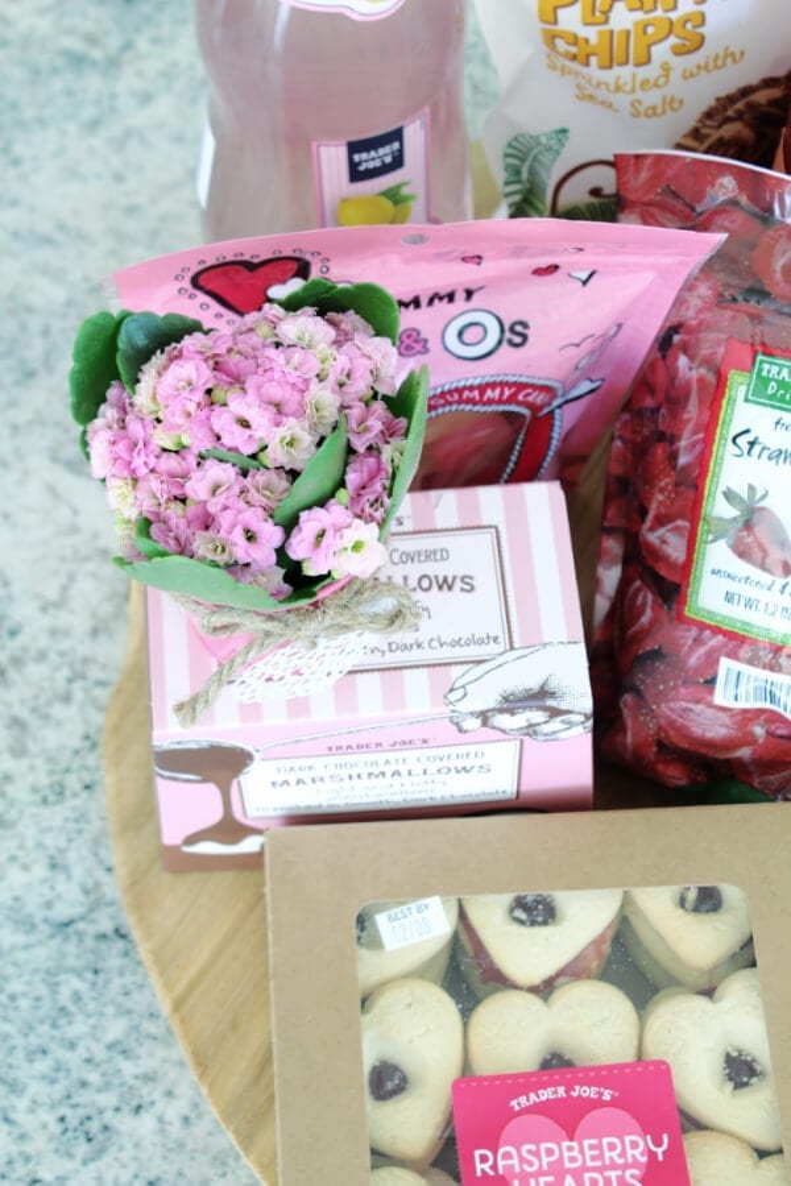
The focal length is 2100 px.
Operator: For real, which is bigger: the heart-shaped shortbread cookie at column 410, row 1068 or the trader joe's marshmallow box at column 396, row 692?
Robot: the trader joe's marshmallow box
